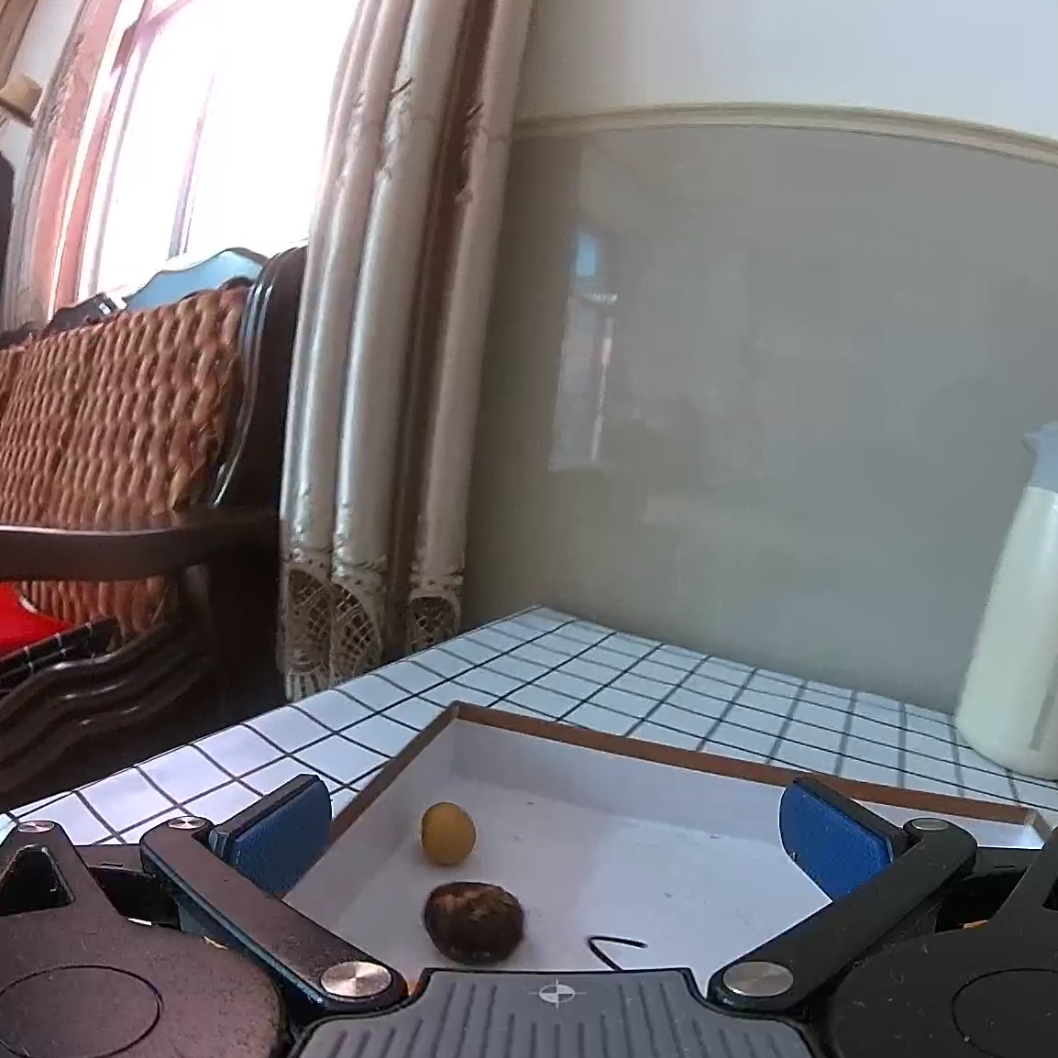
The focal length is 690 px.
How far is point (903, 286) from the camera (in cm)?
51.3
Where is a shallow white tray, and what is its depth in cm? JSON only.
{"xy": [647, 842], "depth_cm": 32.8}
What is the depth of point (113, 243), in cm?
129.7
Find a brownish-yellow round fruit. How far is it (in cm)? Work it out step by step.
Position in the image: (448, 833)
Edges: (448, 802), (448, 865)
Apparent size = 865 - 802 = 63 px
Actual size: about 2.8 cm
Depth = focal length * actual size / apparent size = 690 * 2.8 / 63 = 30.7 cm
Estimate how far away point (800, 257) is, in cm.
55.1
